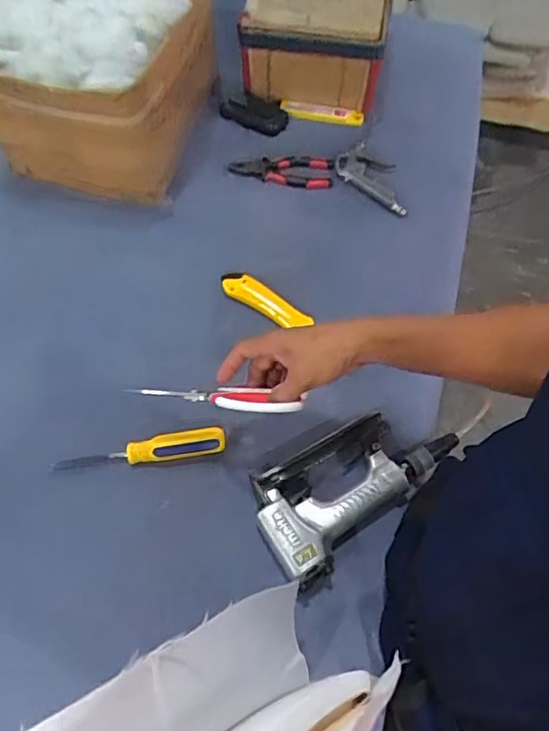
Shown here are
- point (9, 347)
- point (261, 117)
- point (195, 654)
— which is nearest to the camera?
point (195, 654)

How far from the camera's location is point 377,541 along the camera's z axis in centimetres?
64.3

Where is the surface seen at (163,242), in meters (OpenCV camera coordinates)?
(-0.154, -0.171, 0.790)

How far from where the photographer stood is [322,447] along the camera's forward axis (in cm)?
65.9

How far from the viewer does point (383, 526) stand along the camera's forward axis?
0.647m

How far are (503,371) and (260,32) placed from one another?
54.1cm

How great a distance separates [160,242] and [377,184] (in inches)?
13.11

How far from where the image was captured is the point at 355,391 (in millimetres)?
679

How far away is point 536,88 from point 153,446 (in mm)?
1573

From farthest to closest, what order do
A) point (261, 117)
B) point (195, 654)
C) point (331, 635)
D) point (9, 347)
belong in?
point (261, 117)
point (9, 347)
point (331, 635)
point (195, 654)

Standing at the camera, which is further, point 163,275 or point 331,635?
point 163,275

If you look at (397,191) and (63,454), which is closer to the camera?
(63,454)

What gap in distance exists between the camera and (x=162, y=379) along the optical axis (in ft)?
2.510

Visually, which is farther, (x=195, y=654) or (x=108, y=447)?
(x=108, y=447)

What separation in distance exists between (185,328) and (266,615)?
41.1cm

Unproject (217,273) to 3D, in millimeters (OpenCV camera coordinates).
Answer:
(-80, -130, 799)

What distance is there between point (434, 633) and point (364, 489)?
7.77 inches

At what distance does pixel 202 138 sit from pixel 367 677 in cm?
71.5

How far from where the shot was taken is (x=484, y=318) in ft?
1.649

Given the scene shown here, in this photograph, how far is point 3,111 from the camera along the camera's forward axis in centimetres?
73.2

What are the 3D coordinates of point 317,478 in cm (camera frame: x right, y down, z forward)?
(5.1, 13.2, 66.7)

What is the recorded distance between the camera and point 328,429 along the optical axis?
2.264 ft

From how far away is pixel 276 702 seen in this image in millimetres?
448
